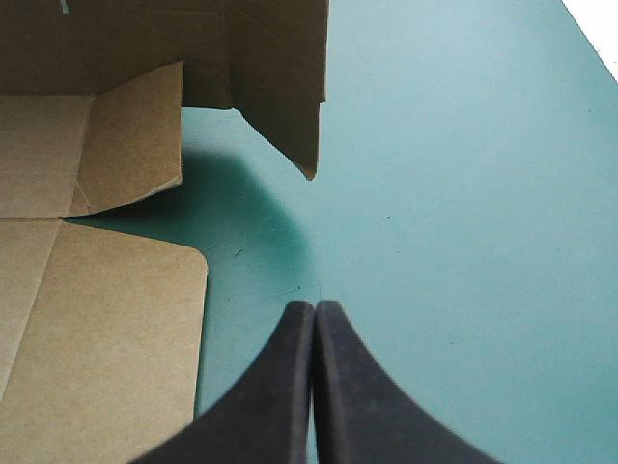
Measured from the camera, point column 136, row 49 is 30.6 centimetres away.
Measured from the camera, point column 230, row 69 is 31.2 centimetres away.
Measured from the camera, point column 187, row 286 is 28.2 centimetres away.
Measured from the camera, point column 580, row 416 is 25.1 centimetres away.
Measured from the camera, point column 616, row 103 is 41.0 centimetres away.
